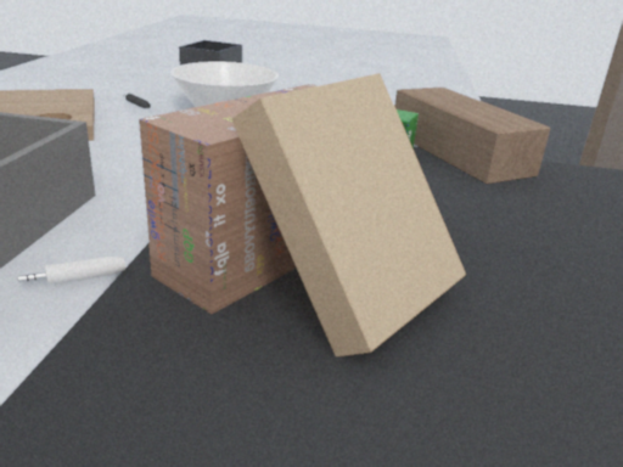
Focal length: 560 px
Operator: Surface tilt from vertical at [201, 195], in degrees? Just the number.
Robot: 0
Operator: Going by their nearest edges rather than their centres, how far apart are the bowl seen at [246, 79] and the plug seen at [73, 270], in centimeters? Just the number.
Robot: 28.1
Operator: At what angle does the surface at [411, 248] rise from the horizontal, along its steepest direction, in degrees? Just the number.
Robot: 54
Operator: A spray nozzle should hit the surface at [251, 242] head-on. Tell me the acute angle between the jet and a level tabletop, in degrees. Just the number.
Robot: 0
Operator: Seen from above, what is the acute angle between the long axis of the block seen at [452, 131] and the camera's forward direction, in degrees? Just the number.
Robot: 28
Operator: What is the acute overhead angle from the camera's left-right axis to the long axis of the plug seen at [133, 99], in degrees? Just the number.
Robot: 46
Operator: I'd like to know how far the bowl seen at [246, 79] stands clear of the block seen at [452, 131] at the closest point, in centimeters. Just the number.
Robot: 12.5
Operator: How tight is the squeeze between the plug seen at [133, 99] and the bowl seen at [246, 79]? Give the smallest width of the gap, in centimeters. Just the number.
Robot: 3.7
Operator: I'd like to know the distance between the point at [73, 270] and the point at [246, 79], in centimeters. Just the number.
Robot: 39.7
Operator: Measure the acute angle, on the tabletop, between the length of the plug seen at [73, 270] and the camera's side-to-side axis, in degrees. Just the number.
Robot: 23
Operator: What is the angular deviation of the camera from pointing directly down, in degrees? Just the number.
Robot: 62
